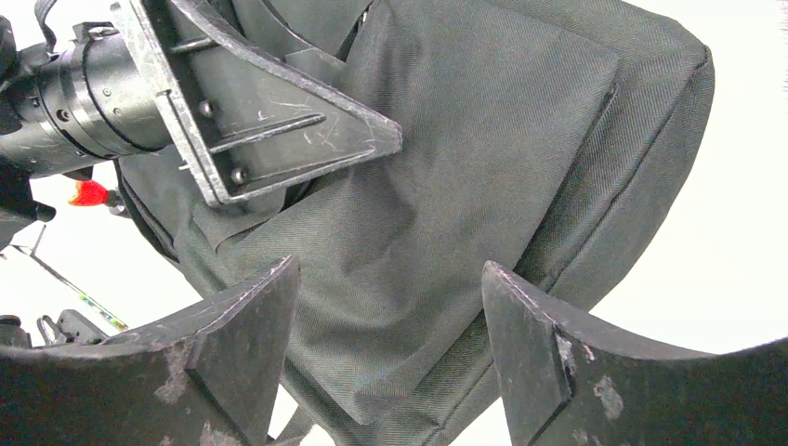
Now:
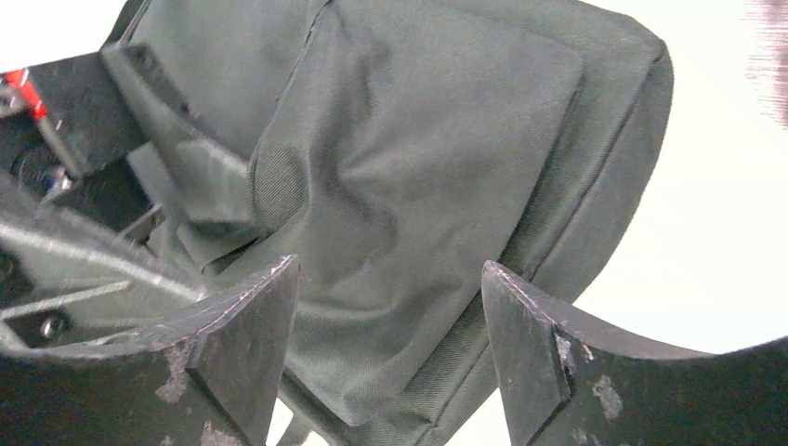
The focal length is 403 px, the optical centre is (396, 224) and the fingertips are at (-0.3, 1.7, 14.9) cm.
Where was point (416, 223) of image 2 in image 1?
[439, 217]
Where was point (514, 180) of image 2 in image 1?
[539, 180]
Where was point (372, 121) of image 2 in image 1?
[407, 111]
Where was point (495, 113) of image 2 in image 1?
[526, 111]
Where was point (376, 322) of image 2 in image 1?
[390, 319]
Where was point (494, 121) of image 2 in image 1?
[524, 118]
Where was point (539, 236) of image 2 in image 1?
[564, 240]
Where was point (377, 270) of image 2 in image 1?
[395, 264]
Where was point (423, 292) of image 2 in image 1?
[439, 290]
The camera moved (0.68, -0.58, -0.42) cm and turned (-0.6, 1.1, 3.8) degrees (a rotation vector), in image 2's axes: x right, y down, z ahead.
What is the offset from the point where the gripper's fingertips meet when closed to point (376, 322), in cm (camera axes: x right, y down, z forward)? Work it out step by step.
Same point in image 1: (390, 319)
Lens distortion: small
Corrected for the turn = (390, 319) rotated by (0.6, -1.1, -3.8) degrees = (388, 315)
Disparity in x = 388 - 376 = 12 px
Pixels from centre = 388 - 396 = -8 px
Depth = (focal length · move right - pixels from centre · move ahead) / disparity = (403 · 0.68 - (-8) · (-0.42)) / 12 = (274.04 - 3.36) / 12 = 270.68 / 12 = 22.6 cm
Right of the camera = (x - centre x) · depth / focal length = (376 - 396) · 22.6 / 403 = -1.1 cm
Down from the camera = (y - centre y) · depth / focal length = (322 - 224) · 22.6 / 403 = 5.5 cm
Offset = (right, down, depth) - fingertips = (-1.1, 5.5, 22.6) - (-0.3, 1.7, 14.9) = (-0.8, 3.8, 7.7) cm
Would closing now pinch that exact spot? no
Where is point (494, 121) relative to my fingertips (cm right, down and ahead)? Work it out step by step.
Same point in image 1: (524, 118)
Lens distortion: small
Corrected for the turn = (524, 118) rotated by (0.6, -1.1, -3.8) degrees = (508, 106)
Disparity in y = 106 - 121 = -15 px
Pixels from centre = 106 - 224 = -118 px
Depth = (focal length · move down - pixels from centre · move ahead) / disparity = (403 · (-0.58) - (-118) · (-0.42)) / (-15) = (-233.74 - 49.56) / (-15) = -283.3 / (-15) = 18.9 cm
Right of the camera = (x - centre x) · depth / focal length = (494 - 396) · 18.9 / 403 = 4.6 cm
Down from the camera = (y - centre y) · depth / focal length = (121 - 224) · 18.9 / 403 = -4.8 cm
Offset = (right, down, depth) - fingertips = (4.6, -4.8, 18.9) - (-0.3, 1.7, 14.9) = (4.9, -6.5, 4.0) cm
Would closing now pinch that exact spot? no
